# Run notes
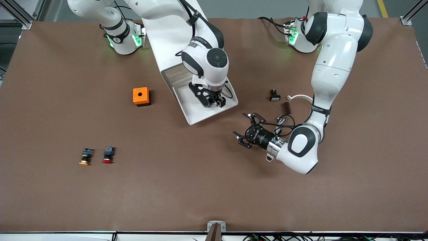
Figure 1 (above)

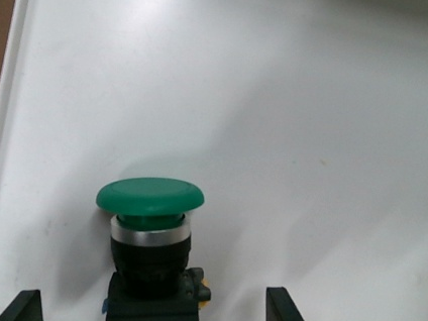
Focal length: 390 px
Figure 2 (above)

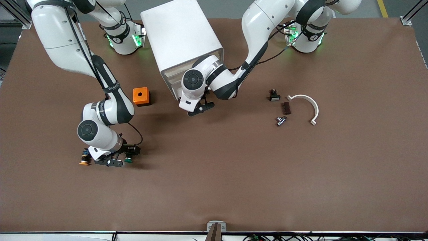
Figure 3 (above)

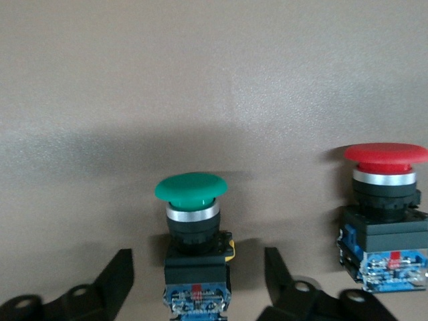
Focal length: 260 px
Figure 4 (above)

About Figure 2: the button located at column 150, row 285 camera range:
162 mm
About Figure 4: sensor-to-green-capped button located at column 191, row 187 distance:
134 mm
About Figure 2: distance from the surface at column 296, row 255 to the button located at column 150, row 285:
90 mm
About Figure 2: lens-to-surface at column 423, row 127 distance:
217 mm
